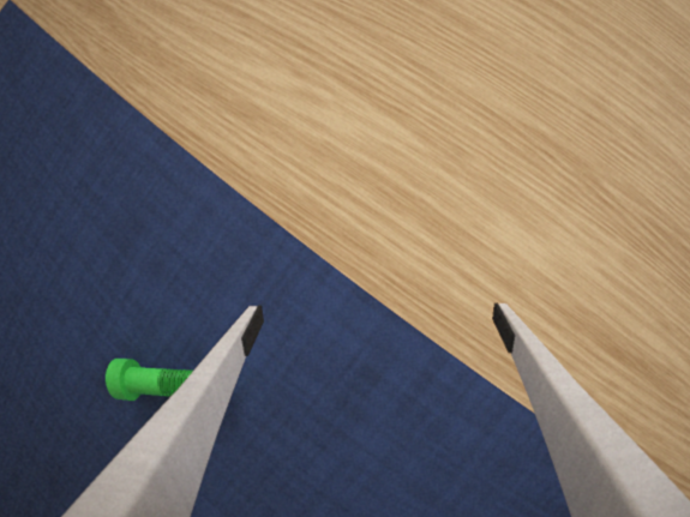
Straight-line distance, the bolt at pixel (142, 380) to the spot at pixel (313, 475)?
A. 15.5 in B. 3.2 in C. 5.5 in D. 9.2 in
B.
Guess how far the bolt at pixel (142, 380) is from the lens.
A. 6.5 in B. 0.7 in C. 3.1 in D. 1.5 in
A.
What is the distance between the camera and the spot at pixel (245, 224)?
A. 27.0 in B. 13.8 in C. 7.0 in D. 52.9 in
C.
I need to know which is nearer the camera, the spot at pixel (48, 131) or the spot at pixel (637, 139).
A. the spot at pixel (637, 139) B. the spot at pixel (48, 131)
A.
depth check: the spot at pixel (313, 475) beyond the spot at pixel (7, 364)?
A. No B. Yes
A.
Distance of the spot at pixel (60, 419) from the lens?
A. 3.4 in B. 7.3 in
B.
How far off is the spot at pixel (292, 258) from whoever took this picture?
A. 6.9 in B. 3.4 in
A.
Calculate the distance from the spot at pixel (292, 258) to the spot at pixel (637, 139).
A. 6.4 in B. 11.4 in
A.
